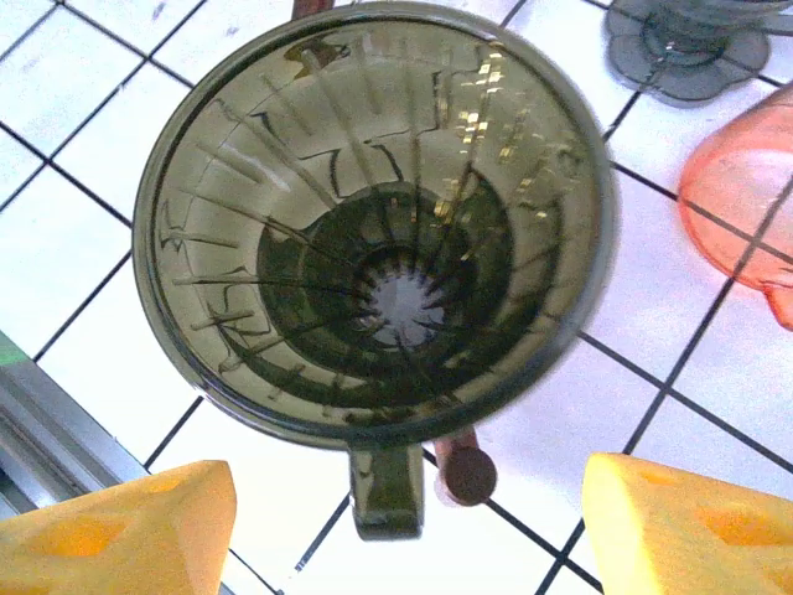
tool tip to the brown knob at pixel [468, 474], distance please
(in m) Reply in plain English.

Straight-line range from the fingertips to the brown knob at pixel [468, 474]: 0.075 metres.

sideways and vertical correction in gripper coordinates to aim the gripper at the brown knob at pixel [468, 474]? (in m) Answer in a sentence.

To line the gripper up with the brown knob at pixel [468, 474] in its own frame, it should move 0.022 metres to the right and 0.050 metres down.

